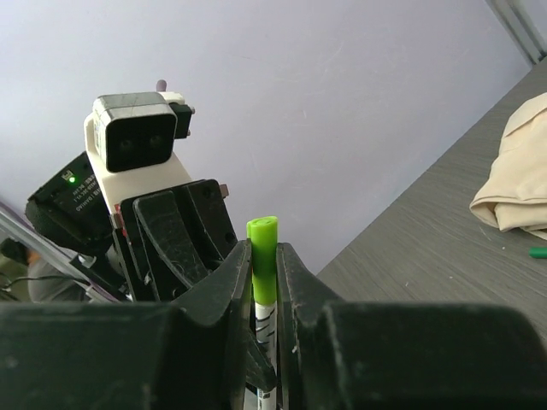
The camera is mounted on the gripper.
The camera depth at the lime-green cap at (261, 230) is 14cm.
